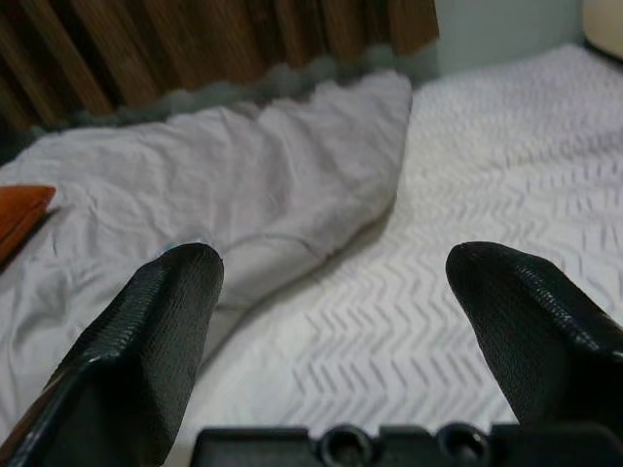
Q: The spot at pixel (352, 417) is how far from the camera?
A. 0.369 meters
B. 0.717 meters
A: A.
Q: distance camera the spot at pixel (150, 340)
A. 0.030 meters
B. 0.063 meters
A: B.
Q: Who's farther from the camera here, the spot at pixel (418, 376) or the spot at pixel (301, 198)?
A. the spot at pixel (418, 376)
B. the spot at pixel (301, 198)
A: B.
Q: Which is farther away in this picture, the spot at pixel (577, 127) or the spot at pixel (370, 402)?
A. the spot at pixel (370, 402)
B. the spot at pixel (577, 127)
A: B.
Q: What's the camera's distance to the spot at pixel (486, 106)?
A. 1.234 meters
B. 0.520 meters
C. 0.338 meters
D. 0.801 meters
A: D.
